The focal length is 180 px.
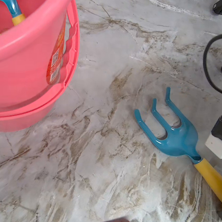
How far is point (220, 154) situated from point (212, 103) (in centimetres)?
13.6

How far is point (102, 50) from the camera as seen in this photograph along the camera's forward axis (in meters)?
0.331

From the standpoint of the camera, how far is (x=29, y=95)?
168 mm

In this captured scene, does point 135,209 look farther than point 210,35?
No

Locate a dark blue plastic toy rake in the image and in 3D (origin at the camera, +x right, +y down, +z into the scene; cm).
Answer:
(175, 139), at (9.5, 4.2, 29.1)

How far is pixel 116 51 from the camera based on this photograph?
33.7cm

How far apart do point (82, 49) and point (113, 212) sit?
0.253 m

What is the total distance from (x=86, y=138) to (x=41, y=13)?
0.612ft

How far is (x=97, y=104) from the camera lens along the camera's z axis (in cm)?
29.2

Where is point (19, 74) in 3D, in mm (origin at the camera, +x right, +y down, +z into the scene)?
(-73, -26, 135)

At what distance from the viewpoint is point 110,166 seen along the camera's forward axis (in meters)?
0.260

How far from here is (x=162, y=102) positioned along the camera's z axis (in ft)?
1.045

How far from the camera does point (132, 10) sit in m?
0.380

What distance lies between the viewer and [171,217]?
0.254 m

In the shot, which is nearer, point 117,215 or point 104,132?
point 117,215

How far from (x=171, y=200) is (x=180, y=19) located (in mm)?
315

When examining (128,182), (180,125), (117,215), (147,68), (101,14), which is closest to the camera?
(117,215)

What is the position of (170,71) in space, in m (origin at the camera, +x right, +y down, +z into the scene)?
(0.100, -0.061, 0.344)
